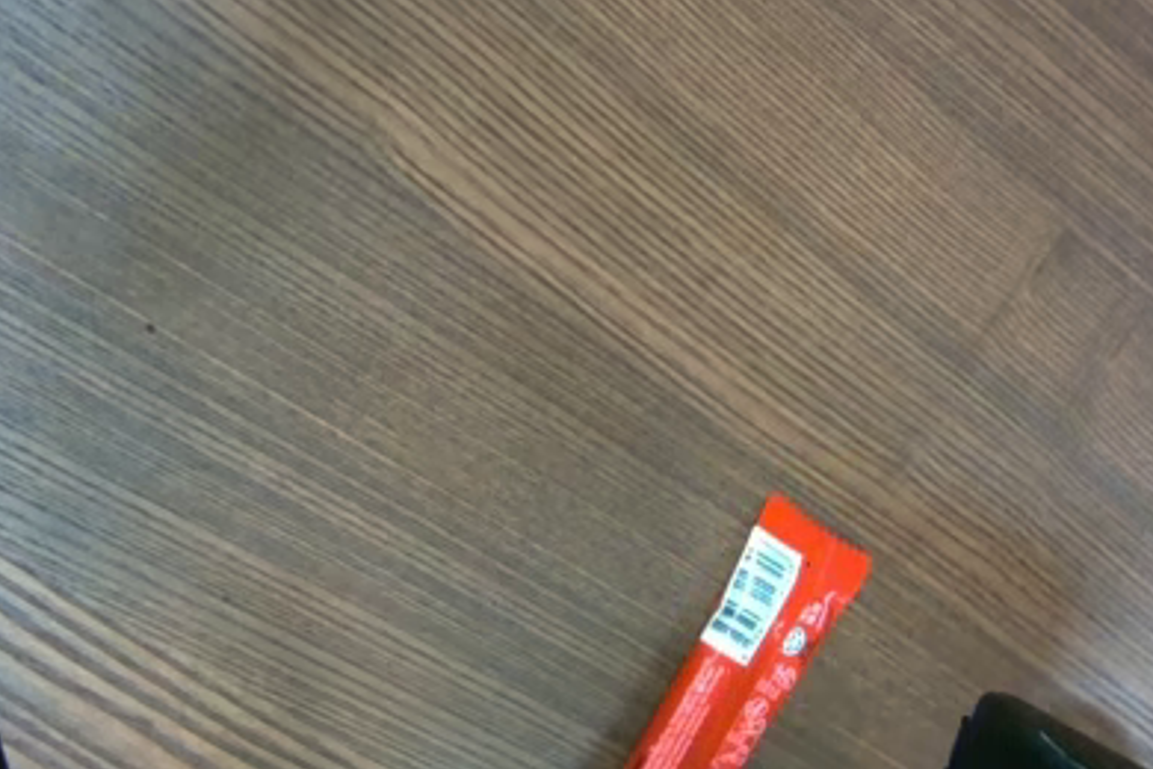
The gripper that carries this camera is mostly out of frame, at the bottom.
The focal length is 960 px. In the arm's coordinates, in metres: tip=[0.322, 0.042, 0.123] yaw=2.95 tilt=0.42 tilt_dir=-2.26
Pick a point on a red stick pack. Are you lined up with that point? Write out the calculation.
Red stick pack: pixel (799, 569)
Going straight down, the gripper lands at: (364, 498)
Gap right in the image ≈ 0.114 m
Gap up in the image ≈ -0.023 m
Image right, in the arm's axes = (cos(yaw), sin(yaw)) = (cos(2.95), sin(2.95)) = (-0.982, 0.190)
Image up, in the arm's axes = (-sin(yaw), cos(yaw)) = (-0.190, -0.982)
Move = gap right * image right + gap up * image up = 0.114 * (-0.982, 0.190) + (-0.023) * (-0.190, -0.982) = (-0.108, 0.044) m
New position = tip + move = (0.322, 0.042) + (-0.108, 0.044) = (0.214, 0.086) m
Distance to move = sqrt((-0.108)^2 + 0.044^2) = 0.117 m
Lined up (within 0.02 m)? 0.117 >= 0.02, so no
